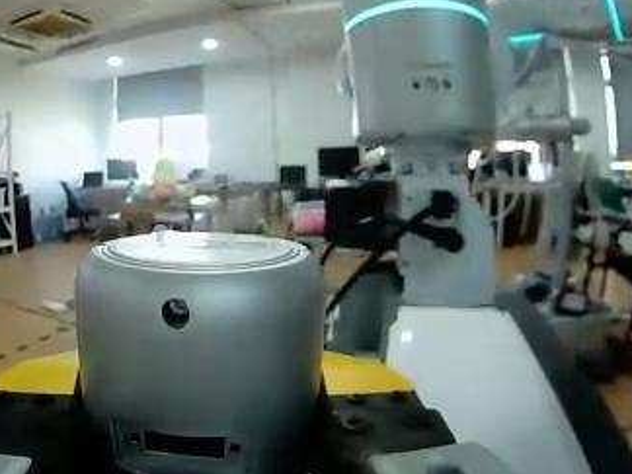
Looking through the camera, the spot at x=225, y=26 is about 3.9 m away.
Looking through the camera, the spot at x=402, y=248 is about 0.2 m away.
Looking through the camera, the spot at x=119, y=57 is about 4.4 m away.
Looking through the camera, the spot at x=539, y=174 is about 4.6 m away.
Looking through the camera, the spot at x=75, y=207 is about 5.0 m away.
